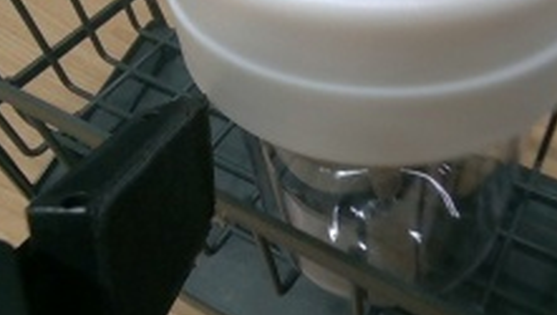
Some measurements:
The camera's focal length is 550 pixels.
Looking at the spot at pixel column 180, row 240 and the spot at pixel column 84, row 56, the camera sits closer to the spot at pixel column 180, row 240.
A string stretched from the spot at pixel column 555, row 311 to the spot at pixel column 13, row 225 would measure 22.0 cm.
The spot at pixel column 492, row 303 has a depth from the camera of 17.6 cm.
